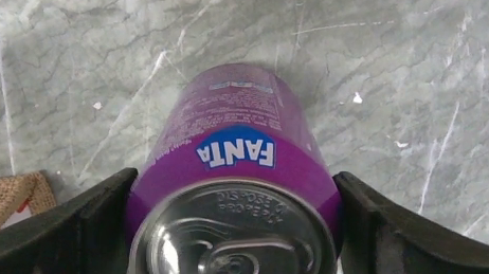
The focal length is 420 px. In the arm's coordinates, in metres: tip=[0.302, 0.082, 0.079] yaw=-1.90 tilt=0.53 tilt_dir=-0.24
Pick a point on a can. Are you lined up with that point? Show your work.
Can: pixel (234, 219)
Going straight down, the gripper lands at: (243, 174)
Error right in the picture: about 0.001 m
Error up in the picture: about 0.009 m (measured parallel to the ground, though from here the point appears below the landing spot)
Picture right, in the arm's axes = (cos(yaw), sin(yaw)) = (cos(-1.90), sin(-1.90)) = (-0.323, -0.946)
Picture up, in the arm's axes = (-sin(yaw), cos(yaw)) = (0.946, -0.323)
Move = error right * picture right + error up * picture up = 0.001 * (-0.323, -0.946) + 0.009 * (0.946, -0.323) = (0.008, -0.004) m
New position = tip + move = (0.302, 0.082) + (0.008, -0.004) = (0.310, 0.078) m
Length of the move = sqrt(0.008^2 + (-0.004)^2) = 0.009 m
Lined up (within 0.02 m)? 0.009 < 0.02, so yes
